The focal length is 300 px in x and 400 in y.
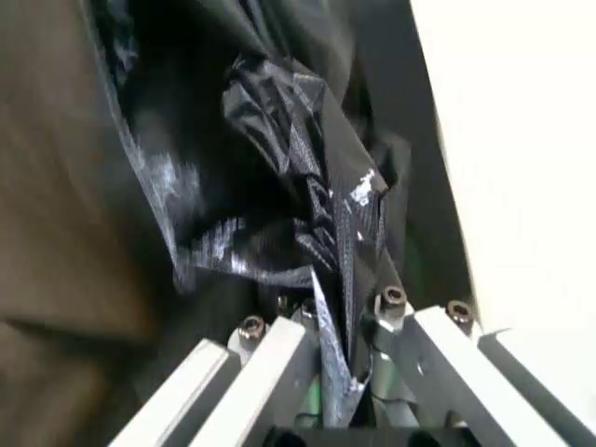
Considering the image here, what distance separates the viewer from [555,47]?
21.5 cm

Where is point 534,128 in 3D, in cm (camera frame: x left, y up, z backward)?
(-19.0, 5.8, -23.5)

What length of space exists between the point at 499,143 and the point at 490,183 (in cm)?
2.6

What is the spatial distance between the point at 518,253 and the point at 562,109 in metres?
0.096

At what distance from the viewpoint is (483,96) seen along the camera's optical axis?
23.4cm

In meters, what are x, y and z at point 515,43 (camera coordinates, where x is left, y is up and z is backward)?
(-0.162, 0.100, -0.218)

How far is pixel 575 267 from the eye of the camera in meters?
0.269

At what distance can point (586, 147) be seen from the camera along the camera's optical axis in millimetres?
234

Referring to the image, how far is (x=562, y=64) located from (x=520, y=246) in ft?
0.375

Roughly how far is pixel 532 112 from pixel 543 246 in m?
0.095

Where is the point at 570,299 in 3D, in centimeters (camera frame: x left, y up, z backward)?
(-26.0, -5.2, -28.0)

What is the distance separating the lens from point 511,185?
25.3 centimetres

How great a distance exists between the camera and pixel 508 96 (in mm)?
231

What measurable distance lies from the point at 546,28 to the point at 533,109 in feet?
0.139

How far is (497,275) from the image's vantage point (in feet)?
0.906

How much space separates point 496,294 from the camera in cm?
28.1

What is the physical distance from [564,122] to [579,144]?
0.019 metres

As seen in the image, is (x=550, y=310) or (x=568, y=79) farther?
(x=550, y=310)

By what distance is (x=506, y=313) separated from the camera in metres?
0.289
